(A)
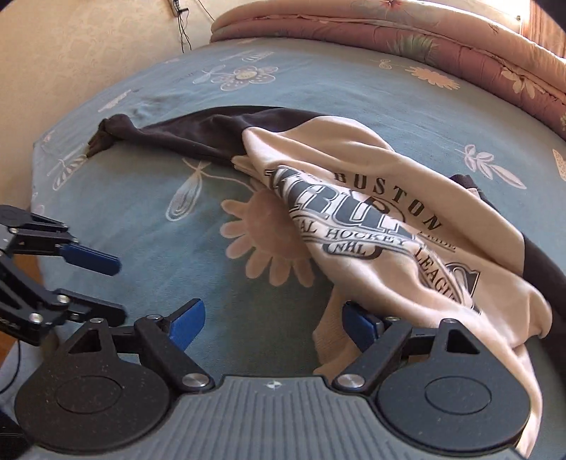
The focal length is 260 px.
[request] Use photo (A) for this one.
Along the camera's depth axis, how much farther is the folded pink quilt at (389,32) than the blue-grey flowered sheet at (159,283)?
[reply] 0.339 m
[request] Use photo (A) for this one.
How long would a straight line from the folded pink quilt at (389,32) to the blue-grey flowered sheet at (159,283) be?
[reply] 0.917 m
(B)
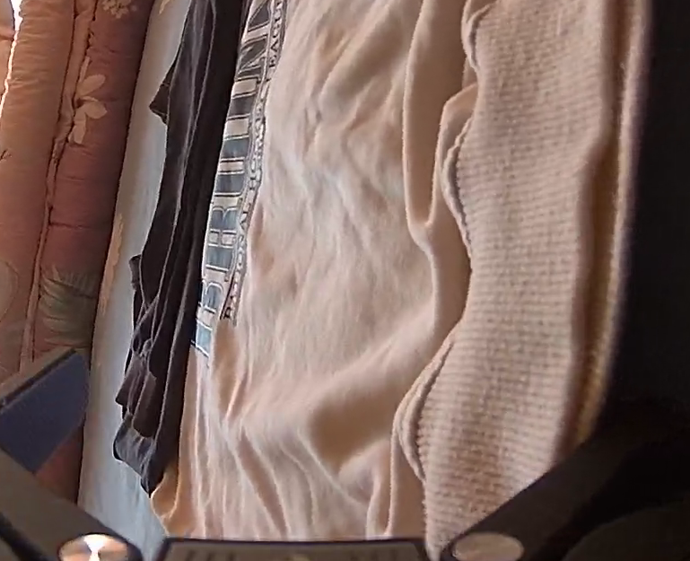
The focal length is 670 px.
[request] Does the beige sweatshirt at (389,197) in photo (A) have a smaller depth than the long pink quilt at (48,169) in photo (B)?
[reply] Yes
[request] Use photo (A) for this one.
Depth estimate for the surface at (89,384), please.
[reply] 0.045 m
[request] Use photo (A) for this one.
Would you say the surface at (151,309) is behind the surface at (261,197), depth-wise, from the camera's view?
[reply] No
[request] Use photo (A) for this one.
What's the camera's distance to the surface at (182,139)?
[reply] 0.336 m
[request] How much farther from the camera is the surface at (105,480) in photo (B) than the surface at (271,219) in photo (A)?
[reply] 0.449 m
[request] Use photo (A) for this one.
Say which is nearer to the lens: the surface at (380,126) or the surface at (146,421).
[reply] The surface at (146,421)
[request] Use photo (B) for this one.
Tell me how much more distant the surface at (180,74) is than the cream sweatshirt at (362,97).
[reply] 0.286 m
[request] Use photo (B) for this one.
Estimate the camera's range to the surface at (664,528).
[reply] 0.065 m
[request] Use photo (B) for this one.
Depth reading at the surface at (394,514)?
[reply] 0.162 m
